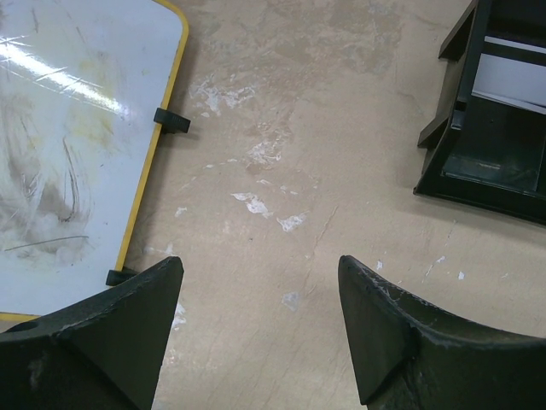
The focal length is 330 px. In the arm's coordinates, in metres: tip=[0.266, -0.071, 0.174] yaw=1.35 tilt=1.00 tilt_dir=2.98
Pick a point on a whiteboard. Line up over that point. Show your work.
Whiteboard: pixel (88, 67)
Where the gripper would land: (282, 264)
Error right in the image ≈ -0.159 m
Error up in the image ≈ 0.162 m
Image right, in the arm's axes = (cos(yaw), sin(yaw)) = (cos(1.35), sin(1.35)) = (0.219, 0.976)
Image up, in the arm's axes = (-sin(yaw), cos(yaw)) = (-0.976, 0.219)
Move = error right × image right + error up × image up = -0.159 × (0.219, 0.976) + 0.162 × (-0.976, 0.219) = (-0.193, -0.120) m
New position = tip + move = (0.266, -0.071) + (-0.193, -0.120) = (0.073, -0.191) m
Distance to move = √((-0.193)² + (-0.120)²) = 0.227 m
Lined up to begin with (within 0.02 m)? 0.227 ≥ 0.02, so no
